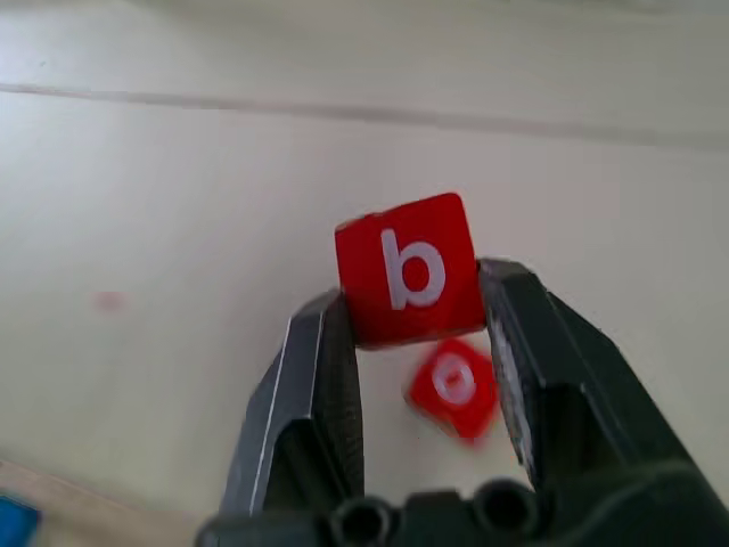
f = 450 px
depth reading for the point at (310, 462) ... 7 cm.
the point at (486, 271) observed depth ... 9 cm.
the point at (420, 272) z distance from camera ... 10 cm.
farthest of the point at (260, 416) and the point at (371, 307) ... The point at (371, 307).
